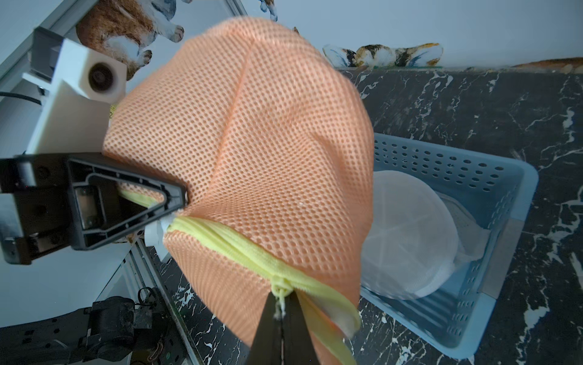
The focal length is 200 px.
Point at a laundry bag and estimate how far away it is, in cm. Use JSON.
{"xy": [268, 126], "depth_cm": 14.6}
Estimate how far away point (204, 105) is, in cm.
14.0
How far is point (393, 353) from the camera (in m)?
0.27
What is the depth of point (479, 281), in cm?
21.9
